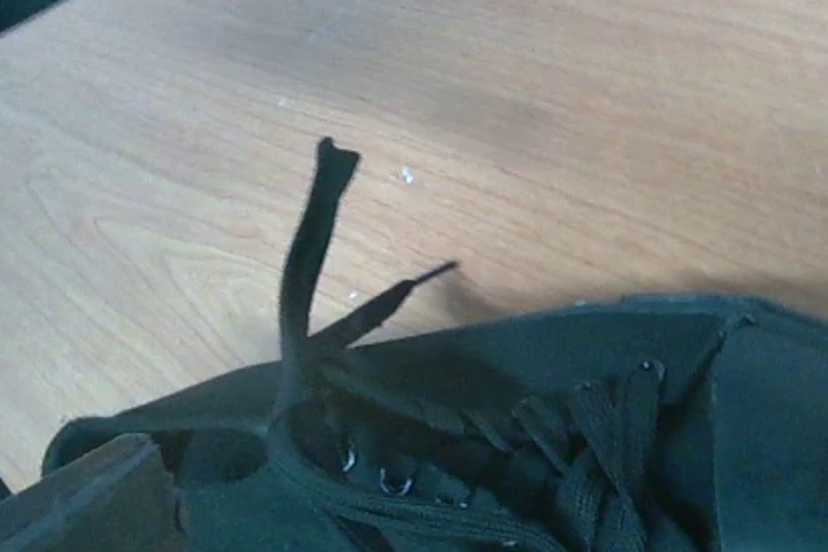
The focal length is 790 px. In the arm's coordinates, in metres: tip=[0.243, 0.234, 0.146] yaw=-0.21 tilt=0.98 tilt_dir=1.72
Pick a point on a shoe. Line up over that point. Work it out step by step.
Shoe: pixel (637, 472)
Spot straight below the gripper: (723, 521)
Gap right in the picture ≈ -0.016 m
Gap up in the picture ≈ 0.010 m
Picture right, in the arm's axes = (cos(yaw), sin(yaw)) = (cos(-0.21), sin(-0.21)) = (0.978, -0.208)
Picture up, in the arm's axes = (-sin(yaw), cos(yaw)) = (0.208, 0.978)
Move = gap right × picture right + gap up × picture up = -0.016 × (0.978, -0.208) + 0.010 × (0.208, 0.978) = (-0.014, 0.013) m
Target = tip + move = (0.243, 0.234) + (-0.014, 0.013) = (0.229, 0.247) m
Length of the move = √((-0.014)² + 0.013²) = 0.019 m
Already lined up (within 0.02 m)? 0.019 < 0.02, so yes
